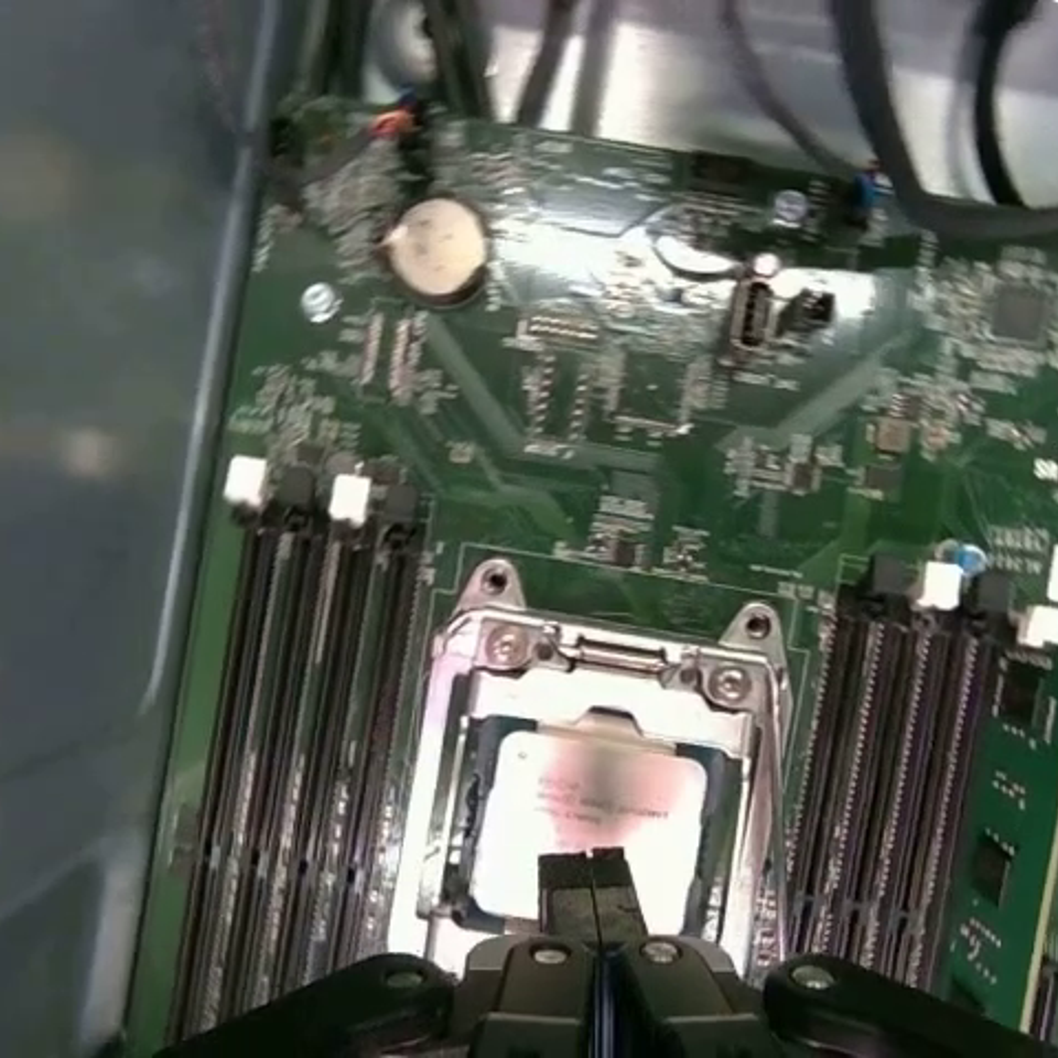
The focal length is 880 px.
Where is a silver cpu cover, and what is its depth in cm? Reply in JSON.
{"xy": [576, 737], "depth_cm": 17.8}
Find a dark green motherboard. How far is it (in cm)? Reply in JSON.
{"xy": [1008, 419], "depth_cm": 18.3}
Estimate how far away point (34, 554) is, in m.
0.13
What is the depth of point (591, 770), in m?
0.18
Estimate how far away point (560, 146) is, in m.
0.18
